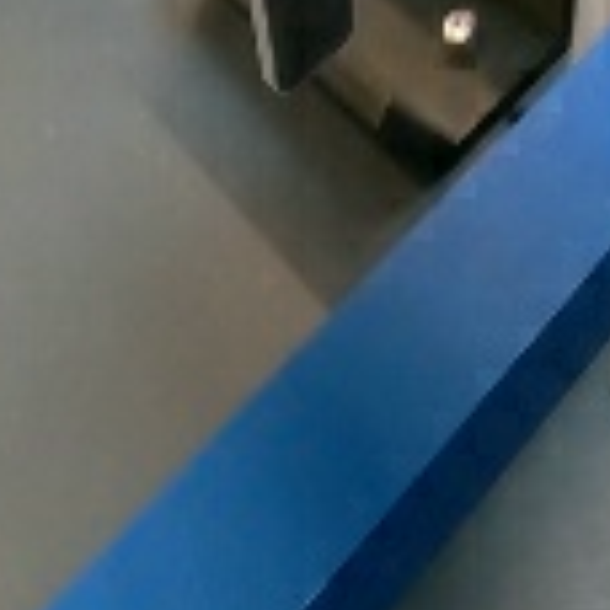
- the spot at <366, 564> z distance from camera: 0.175 metres
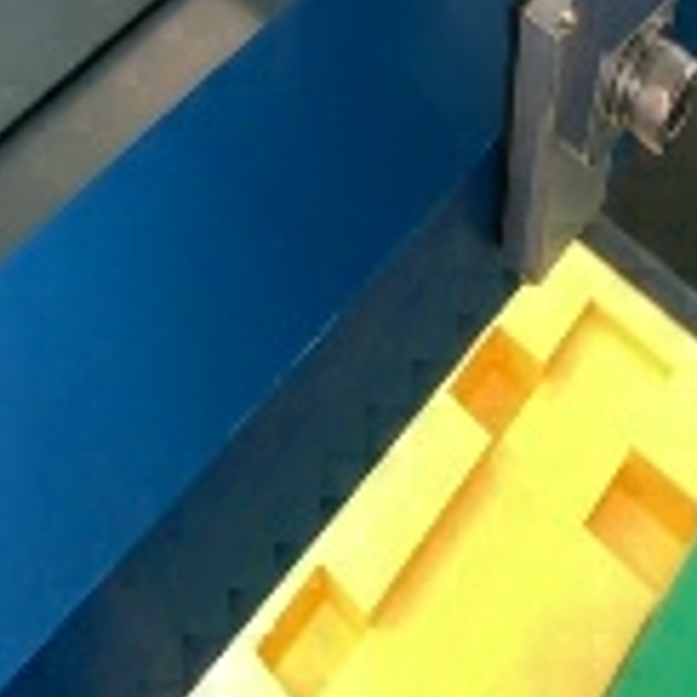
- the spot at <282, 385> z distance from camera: 0.113 metres
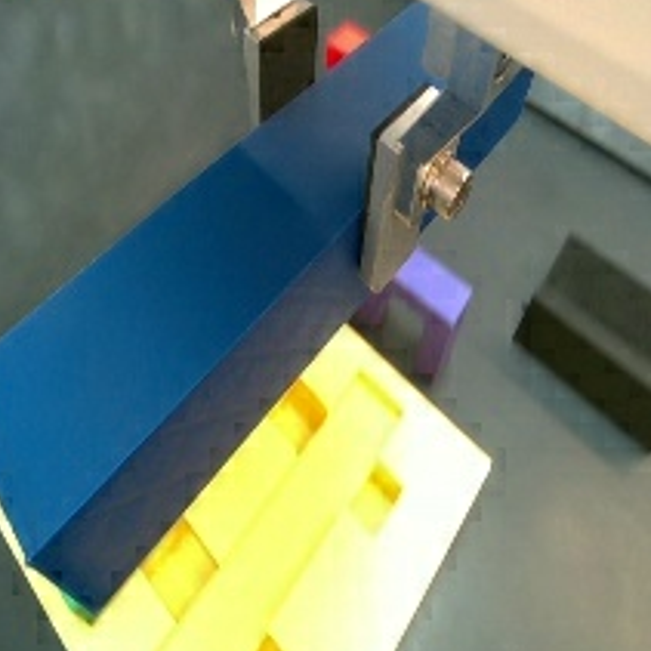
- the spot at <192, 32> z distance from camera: 0.446 metres
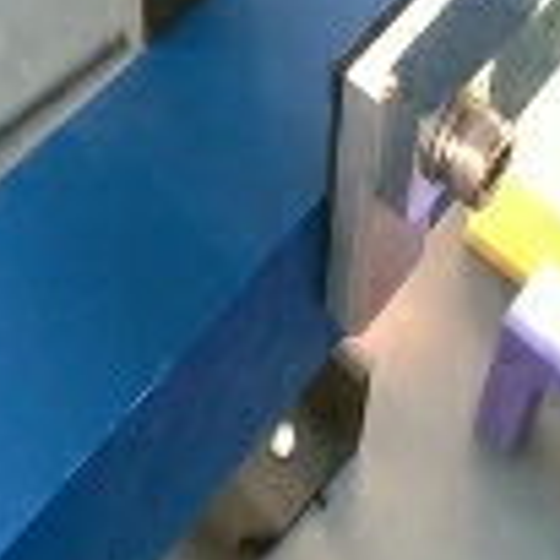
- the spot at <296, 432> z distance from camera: 0.412 metres
